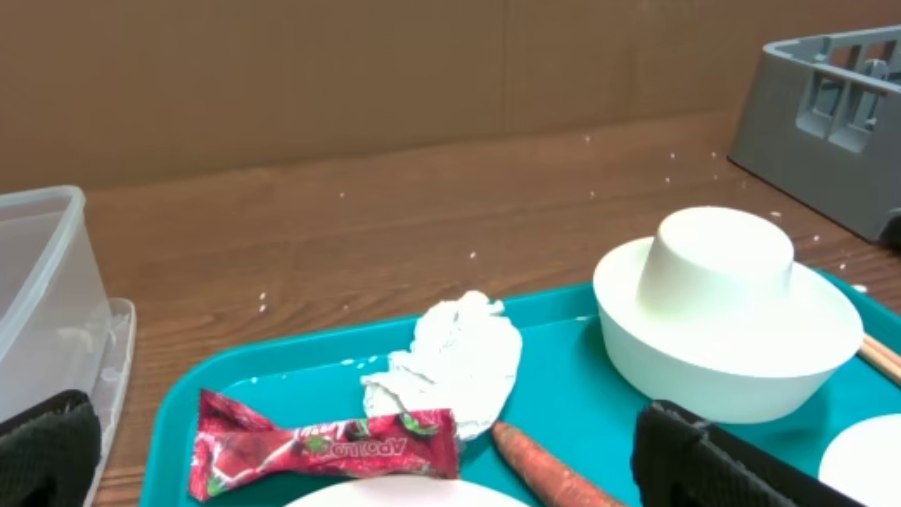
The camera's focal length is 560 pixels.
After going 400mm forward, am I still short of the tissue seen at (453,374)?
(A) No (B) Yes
(A)
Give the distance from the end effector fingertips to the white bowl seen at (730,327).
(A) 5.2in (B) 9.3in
(B)
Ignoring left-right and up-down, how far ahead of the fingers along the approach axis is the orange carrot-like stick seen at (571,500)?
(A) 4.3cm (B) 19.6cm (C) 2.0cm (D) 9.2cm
(D)
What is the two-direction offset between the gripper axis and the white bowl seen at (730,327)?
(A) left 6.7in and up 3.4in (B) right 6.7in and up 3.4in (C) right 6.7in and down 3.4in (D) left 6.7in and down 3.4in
(C)
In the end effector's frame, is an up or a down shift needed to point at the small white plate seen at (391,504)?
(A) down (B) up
(A)
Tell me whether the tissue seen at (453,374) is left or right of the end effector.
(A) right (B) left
(A)
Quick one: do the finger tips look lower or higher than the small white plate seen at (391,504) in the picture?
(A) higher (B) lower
(A)
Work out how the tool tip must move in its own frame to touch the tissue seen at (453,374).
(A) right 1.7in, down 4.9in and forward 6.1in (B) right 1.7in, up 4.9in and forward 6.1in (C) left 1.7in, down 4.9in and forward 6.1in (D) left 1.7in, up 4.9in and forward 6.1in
(A)
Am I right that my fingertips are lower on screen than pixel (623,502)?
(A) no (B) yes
(A)
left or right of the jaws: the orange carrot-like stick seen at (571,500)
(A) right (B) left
(A)
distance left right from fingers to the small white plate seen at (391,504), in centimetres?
Right 1.1cm.
